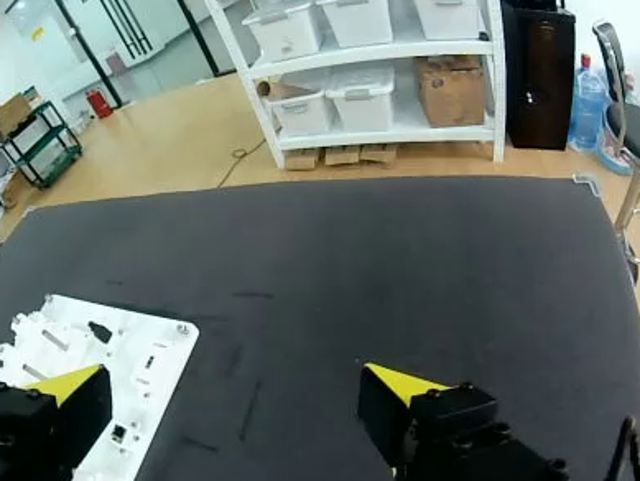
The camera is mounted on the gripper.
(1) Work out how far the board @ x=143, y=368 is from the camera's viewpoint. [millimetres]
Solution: About 283 mm.
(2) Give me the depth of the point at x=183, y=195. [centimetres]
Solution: About 51.7 cm.
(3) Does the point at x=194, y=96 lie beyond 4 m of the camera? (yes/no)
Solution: No.
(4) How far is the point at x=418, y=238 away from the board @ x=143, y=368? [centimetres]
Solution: About 30.4 cm.
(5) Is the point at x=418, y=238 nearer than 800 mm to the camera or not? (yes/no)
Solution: Yes.
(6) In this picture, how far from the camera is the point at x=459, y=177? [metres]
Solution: About 0.406 m.
